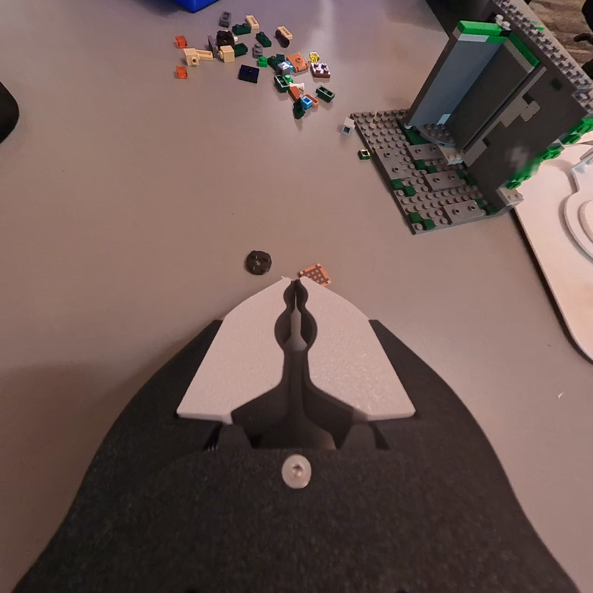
The spot at (301, 269) is how far from the camera, in centimetres? Format: JSON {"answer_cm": 16.4}
the depth at the spot at (125, 281), in centimetres? Format: JSON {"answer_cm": 14.3}
Give me the range from the camera to the spot at (569, 271). In centimetres, please. Format: JSON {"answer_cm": 19.8}
Report the depth value at the spot at (87, 360). In centimetres, please. Format: JSON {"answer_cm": 12.6}
